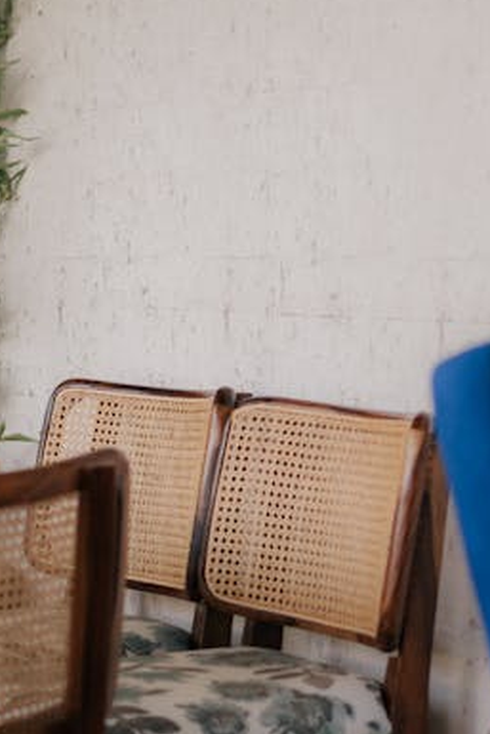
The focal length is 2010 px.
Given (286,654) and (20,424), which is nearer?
(286,654)

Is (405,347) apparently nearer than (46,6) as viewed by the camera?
Yes

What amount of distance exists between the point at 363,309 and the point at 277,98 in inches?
16.8

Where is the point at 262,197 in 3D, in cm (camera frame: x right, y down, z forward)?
(3, -29, 348)

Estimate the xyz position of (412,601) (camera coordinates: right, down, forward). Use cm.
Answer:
(23, 33, 287)

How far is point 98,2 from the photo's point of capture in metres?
3.88

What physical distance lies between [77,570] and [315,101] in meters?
1.41

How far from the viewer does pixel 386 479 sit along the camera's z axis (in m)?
2.91

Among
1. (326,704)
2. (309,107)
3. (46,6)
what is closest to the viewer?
(326,704)

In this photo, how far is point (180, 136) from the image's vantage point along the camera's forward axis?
12.1 ft

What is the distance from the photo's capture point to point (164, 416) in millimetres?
3348

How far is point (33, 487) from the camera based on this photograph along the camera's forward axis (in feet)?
6.84

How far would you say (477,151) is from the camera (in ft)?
9.93

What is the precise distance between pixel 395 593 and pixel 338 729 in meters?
0.20

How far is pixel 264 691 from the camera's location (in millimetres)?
2821

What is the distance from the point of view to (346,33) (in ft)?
10.8

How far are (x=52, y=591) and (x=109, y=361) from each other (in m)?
1.72

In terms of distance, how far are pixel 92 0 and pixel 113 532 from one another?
1.96 meters

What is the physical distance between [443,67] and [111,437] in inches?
33.4

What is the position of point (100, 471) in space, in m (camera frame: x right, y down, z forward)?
(-0.15, 0.11, 2.14)

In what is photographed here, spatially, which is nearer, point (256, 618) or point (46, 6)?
point (256, 618)

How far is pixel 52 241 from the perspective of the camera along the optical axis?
13.2ft

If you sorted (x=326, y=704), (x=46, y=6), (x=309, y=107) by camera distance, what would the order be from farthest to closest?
(x=46, y=6), (x=309, y=107), (x=326, y=704)
